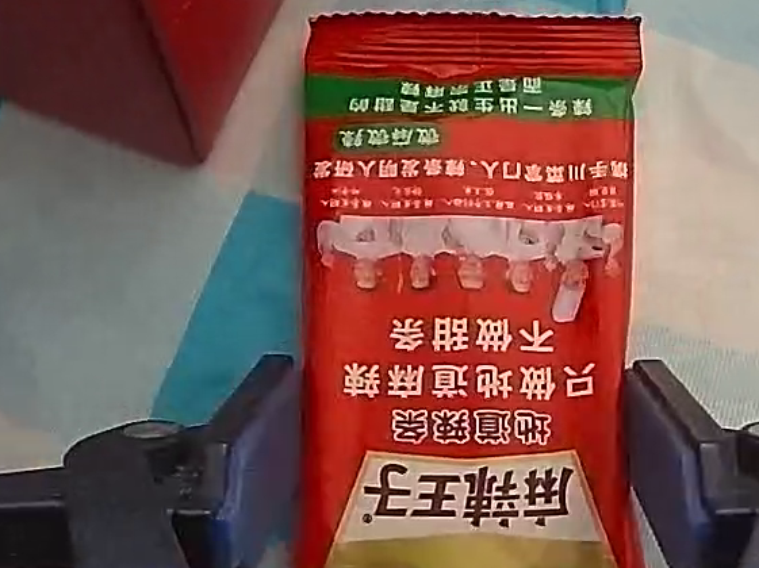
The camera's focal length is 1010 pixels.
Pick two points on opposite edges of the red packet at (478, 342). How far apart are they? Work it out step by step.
True size ≈ 4.5 cm
Edges: (306, 342), (625, 342)
Size in pixels = 625 − 306 = 319 px
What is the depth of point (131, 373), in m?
0.17
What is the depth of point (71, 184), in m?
0.18
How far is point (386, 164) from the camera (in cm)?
14.7
